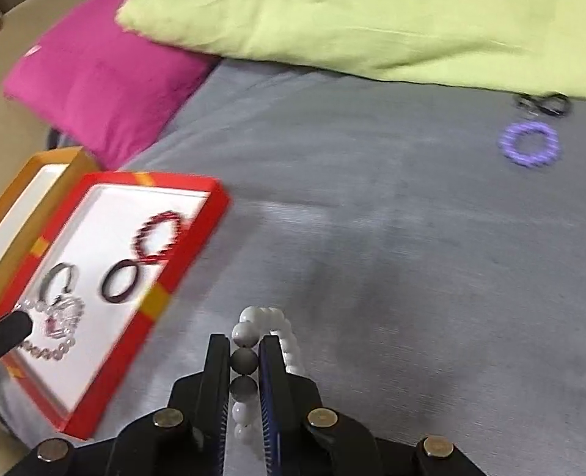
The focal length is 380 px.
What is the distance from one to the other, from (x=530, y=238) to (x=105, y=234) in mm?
425

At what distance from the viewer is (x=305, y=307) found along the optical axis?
0.871ft

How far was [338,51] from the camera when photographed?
0.403m

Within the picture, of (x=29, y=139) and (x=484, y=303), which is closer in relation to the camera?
(x=484, y=303)

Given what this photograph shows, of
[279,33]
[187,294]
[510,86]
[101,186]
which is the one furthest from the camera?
[101,186]

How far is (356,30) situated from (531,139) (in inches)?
8.82

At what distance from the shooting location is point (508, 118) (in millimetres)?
318

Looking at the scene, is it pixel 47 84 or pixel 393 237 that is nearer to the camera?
pixel 393 237

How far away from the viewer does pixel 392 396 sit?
206 mm

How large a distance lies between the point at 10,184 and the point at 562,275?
76.4 cm

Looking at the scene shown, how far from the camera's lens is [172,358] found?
0.270m

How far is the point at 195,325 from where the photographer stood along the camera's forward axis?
0.283 metres

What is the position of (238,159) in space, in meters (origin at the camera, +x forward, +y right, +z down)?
(0.406, -0.059, -0.087)

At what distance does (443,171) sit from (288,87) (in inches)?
9.91

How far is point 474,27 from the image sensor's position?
1.092ft

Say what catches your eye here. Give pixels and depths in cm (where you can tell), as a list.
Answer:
- white beaded bracelet [244, 333]
- grey bedspread [447, 305]: 23.1 cm
- purple beaded bracelet [529, 145]

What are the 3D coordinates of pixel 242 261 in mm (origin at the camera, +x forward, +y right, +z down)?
(311, -42, 19)

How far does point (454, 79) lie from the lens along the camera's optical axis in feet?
1.213
